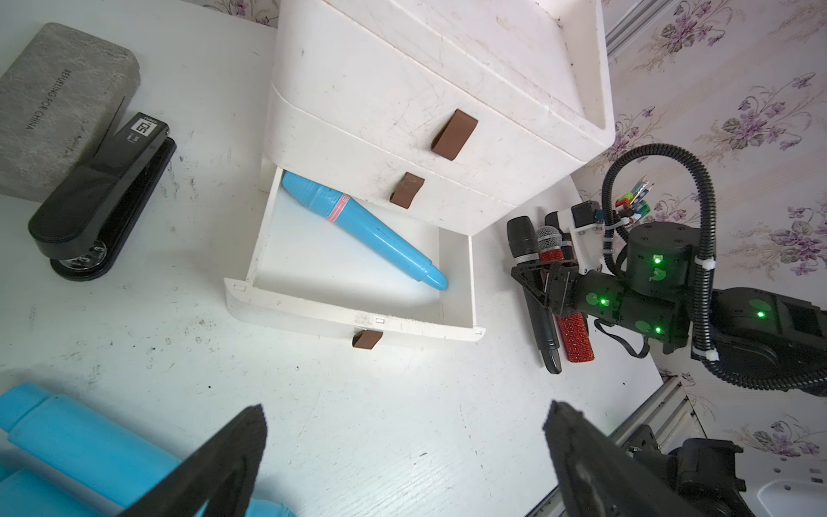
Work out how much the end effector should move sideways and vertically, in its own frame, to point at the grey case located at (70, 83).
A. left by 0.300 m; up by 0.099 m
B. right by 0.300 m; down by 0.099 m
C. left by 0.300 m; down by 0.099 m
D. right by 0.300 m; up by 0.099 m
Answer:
A
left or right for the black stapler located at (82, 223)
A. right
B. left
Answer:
B
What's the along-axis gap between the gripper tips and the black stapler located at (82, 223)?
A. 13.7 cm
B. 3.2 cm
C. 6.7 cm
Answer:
A
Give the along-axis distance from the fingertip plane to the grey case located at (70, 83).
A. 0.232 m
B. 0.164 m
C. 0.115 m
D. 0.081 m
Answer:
A
